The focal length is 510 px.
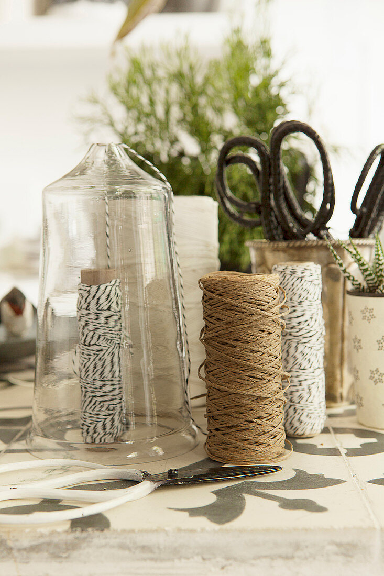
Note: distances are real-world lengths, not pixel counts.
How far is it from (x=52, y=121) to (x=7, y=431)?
3.51 feet

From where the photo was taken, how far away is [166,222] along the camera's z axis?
1.48ft

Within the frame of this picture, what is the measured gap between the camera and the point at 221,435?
1.28 feet

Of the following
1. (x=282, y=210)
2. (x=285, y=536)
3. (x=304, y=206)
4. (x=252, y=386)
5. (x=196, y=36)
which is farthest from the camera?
(x=196, y=36)

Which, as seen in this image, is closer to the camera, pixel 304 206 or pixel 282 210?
pixel 282 210

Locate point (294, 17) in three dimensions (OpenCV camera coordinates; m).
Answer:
(0.24, -0.64, 1.21)

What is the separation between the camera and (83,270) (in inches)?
16.2

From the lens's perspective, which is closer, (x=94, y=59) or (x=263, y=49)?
(x=263, y=49)

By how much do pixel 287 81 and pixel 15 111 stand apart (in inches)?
36.9

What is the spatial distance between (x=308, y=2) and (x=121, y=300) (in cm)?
109

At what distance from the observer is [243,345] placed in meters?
0.38

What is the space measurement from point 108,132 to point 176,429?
0.99 metres

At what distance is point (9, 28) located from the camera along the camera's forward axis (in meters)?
1.10

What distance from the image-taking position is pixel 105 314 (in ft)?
1.33

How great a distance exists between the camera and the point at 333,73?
121 cm

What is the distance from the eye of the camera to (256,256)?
0.51 metres

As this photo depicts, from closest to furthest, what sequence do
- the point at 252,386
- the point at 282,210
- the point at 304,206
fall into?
the point at 252,386 → the point at 282,210 → the point at 304,206

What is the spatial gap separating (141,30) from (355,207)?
2.54ft

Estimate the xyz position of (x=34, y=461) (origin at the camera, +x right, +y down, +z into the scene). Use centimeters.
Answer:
(-12, 13, 38)

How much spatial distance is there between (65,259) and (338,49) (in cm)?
106

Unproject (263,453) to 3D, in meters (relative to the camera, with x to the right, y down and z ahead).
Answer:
(0.05, 0.13, 0.39)

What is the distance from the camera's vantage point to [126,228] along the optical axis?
0.42 meters

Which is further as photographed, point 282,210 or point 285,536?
point 282,210
